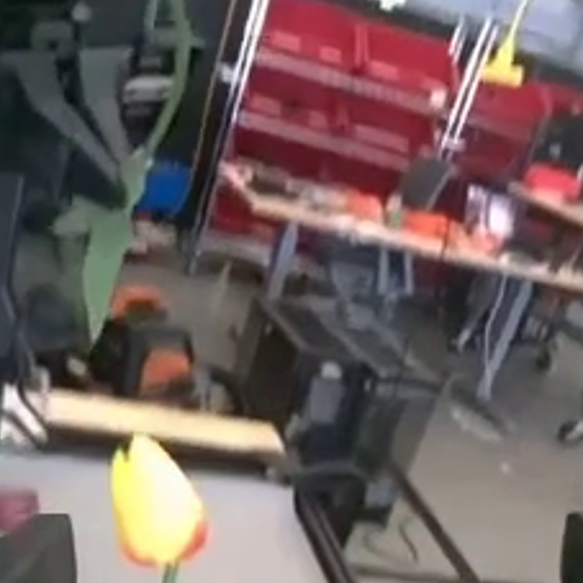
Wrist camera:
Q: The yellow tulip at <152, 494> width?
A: 30mm
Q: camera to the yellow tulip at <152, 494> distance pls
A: 307mm
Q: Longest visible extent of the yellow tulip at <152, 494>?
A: 49mm
